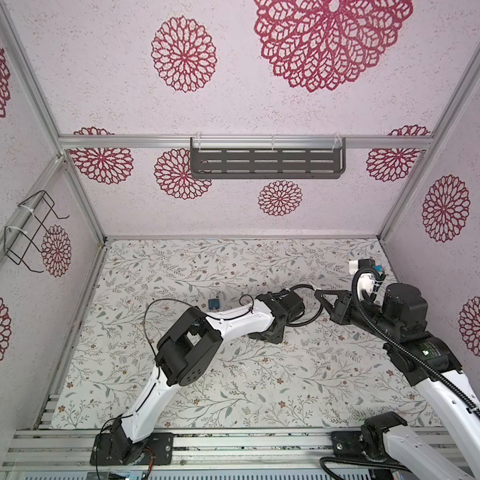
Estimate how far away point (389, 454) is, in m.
0.635
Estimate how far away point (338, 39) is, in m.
0.758
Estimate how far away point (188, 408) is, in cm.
82.2
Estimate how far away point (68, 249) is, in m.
1.040
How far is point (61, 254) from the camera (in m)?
0.997
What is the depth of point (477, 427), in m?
0.432
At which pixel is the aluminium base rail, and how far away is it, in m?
(217, 451), 0.766 m
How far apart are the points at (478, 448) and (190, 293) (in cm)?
82.3
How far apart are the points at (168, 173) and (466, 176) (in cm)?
92.0
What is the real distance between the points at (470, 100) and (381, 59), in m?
0.286
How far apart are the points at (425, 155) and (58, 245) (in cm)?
124.0
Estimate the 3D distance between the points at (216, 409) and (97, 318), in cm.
49.4
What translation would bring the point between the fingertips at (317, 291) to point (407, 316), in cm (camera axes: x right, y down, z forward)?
9.9, 2.5, -19.4
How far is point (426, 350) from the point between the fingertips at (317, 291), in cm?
25.4
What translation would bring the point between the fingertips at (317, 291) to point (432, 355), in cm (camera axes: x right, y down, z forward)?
13.1, 8.8, -21.1
